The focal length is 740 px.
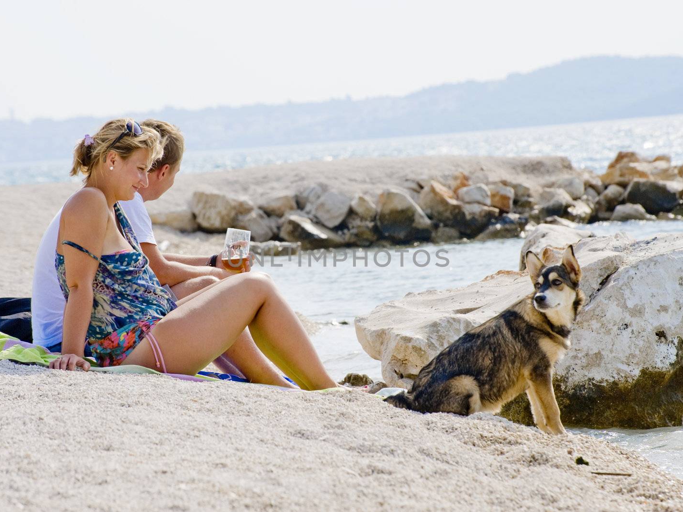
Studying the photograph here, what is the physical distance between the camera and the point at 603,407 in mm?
5548

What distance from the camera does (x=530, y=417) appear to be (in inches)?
227

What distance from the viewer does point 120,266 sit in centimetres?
403

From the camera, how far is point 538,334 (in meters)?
4.45

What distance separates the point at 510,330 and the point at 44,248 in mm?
2801

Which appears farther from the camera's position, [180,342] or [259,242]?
[259,242]

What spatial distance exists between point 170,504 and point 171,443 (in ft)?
1.88

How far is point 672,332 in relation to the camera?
18.0 feet

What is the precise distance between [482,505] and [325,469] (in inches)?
23.6

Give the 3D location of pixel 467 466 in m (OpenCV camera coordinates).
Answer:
(0.53, 0.89, 3.11)

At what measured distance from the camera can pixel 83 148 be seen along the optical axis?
406cm

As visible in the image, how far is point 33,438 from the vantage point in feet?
9.86

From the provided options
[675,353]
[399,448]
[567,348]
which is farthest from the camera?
[675,353]

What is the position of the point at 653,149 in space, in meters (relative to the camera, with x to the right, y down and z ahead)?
(23.77, -8.13, 56.22)

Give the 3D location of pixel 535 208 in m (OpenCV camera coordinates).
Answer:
(5.36, -1.32, 20.43)

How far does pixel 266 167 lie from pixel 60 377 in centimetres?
2192

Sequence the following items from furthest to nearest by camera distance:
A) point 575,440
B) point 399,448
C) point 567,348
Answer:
point 567,348
point 575,440
point 399,448

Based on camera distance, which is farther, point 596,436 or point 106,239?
point 596,436

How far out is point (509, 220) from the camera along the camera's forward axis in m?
19.2

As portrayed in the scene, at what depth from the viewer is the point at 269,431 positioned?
324 centimetres

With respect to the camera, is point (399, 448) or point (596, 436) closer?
point (399, 448)

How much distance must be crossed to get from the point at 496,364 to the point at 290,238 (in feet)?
47.6

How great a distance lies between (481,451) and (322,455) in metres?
0.80
